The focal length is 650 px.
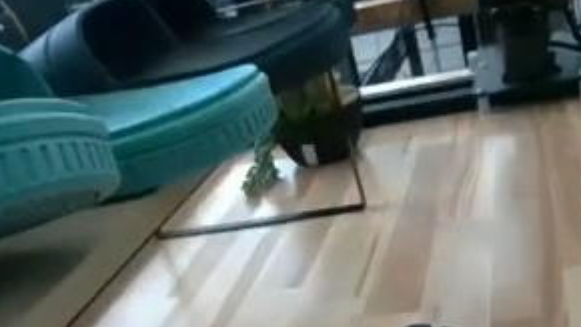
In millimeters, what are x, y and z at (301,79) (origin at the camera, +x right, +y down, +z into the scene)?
(7, -42, 343)

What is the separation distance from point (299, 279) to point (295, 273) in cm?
1.3

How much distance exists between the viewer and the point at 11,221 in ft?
0.631

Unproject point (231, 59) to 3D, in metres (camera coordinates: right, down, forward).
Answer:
(-0.028, -0.051, 0.343)

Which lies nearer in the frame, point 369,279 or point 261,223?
point 369,279

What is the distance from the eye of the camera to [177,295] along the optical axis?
51.5 cm

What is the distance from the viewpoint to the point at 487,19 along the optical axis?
0.710 metres

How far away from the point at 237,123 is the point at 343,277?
8.96 inches

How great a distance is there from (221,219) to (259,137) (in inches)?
14.35

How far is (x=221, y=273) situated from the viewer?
20.87 inches

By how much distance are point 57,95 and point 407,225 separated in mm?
271

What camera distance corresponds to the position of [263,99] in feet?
0.934

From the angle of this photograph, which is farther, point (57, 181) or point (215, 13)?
point (215, 13)

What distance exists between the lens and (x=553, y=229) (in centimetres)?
43.9

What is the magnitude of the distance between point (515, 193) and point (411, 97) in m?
0.288

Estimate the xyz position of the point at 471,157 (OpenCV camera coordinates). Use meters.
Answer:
(0.172, -0.006, 0.605)

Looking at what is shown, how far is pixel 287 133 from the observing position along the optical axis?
0.696m

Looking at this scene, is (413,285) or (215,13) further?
(215,13)

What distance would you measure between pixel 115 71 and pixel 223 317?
0.187 meters

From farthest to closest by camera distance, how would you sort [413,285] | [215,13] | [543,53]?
[543,53]
[215,13]
[413,285]

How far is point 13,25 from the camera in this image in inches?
168.97

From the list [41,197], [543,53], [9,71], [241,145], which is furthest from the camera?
[543,53]

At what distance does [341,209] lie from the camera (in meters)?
0.574
